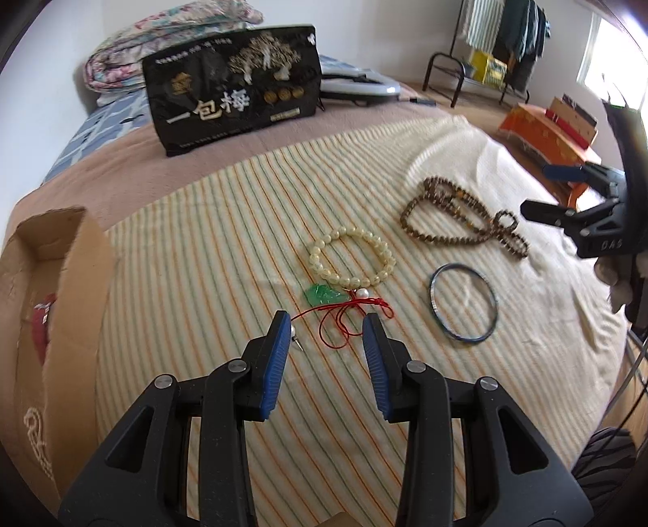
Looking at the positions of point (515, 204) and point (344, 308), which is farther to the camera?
point (515, 204)

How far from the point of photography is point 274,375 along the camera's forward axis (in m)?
0.076

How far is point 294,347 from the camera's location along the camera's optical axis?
151 millimetres

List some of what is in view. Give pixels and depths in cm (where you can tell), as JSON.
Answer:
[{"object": "striped blanket", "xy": [227, 227], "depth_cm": 20.2}, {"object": "pale bead strand", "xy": [37, 434]}]

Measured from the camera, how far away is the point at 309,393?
13.4cm

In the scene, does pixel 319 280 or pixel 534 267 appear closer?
pixel 319 280

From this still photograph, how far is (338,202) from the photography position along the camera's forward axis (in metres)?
0.227

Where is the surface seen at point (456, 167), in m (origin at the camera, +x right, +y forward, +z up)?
(0.176, 0.285, 0.118)

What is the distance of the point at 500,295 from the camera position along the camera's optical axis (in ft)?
0.595

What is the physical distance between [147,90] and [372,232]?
312mm

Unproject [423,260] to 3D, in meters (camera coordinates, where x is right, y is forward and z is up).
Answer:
(0.083, 0.196, -0.004)

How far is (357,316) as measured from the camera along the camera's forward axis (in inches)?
6.52

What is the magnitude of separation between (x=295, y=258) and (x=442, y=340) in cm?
12.6

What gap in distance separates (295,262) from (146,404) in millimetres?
147

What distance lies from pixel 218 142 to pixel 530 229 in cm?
42.4

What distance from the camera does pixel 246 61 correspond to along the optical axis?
0.236m

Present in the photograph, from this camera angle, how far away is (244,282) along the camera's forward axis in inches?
6.86

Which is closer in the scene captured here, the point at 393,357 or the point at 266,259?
the point at 393,357
